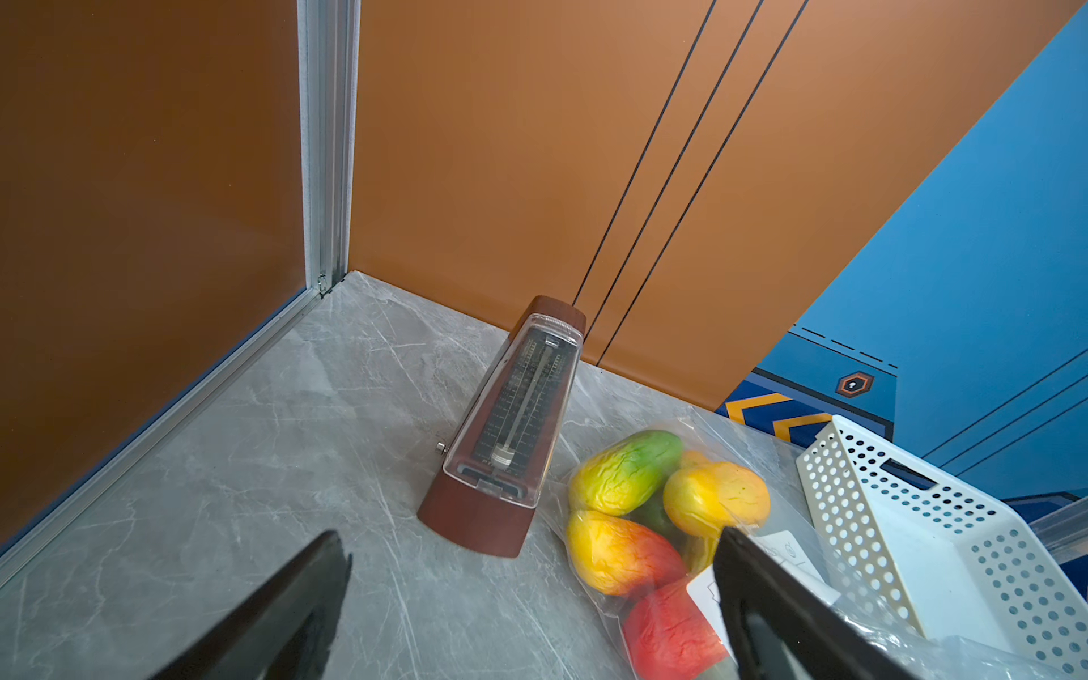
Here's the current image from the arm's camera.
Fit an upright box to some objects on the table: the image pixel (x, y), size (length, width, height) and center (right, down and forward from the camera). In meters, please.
brown metronome: [484, 497]; [0.082, 0.061, 0.200]; [-0.028, 0.073, 0.280] m

